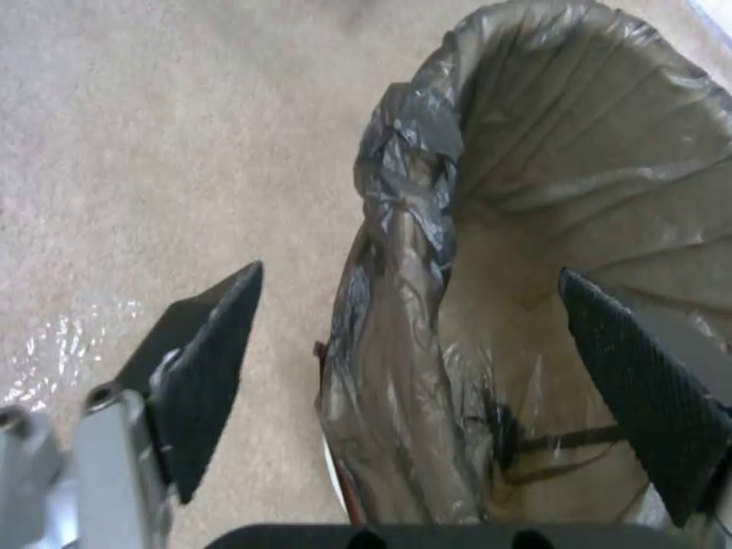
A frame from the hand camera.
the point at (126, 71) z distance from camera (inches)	13.8
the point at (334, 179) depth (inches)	15.7
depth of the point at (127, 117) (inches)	13.3
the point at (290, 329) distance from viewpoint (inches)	13.1
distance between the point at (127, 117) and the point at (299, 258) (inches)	7.2
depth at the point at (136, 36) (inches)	14.3
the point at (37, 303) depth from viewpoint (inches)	10.8
